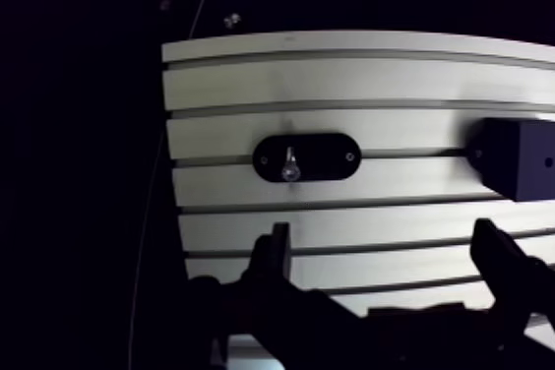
Edge to edge, how wide is the black oval holder @ (330, 157)? A rough figure will do. Spell it out.
forty-six millimetres
how long the black oval holder @ (330, 157) in real life
A rough figure will do. Spell it out.
one hundred five millimetres
Estimate the real-world distance between the dark block @ (523, 161) and the black oval holder @ (330, 157). A rough figure will do. Spell it out.
one hundred eighty-three millimetres
